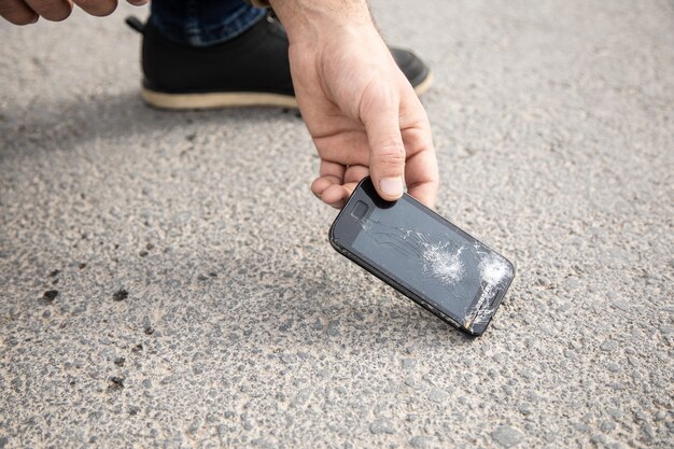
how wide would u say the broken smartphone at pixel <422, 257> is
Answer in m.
0.057 meters

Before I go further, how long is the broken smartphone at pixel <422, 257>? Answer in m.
0.124 meters

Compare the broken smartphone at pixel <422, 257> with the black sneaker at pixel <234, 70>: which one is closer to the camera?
the broken smartphone

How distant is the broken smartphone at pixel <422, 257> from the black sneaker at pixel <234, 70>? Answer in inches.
11.4 inches

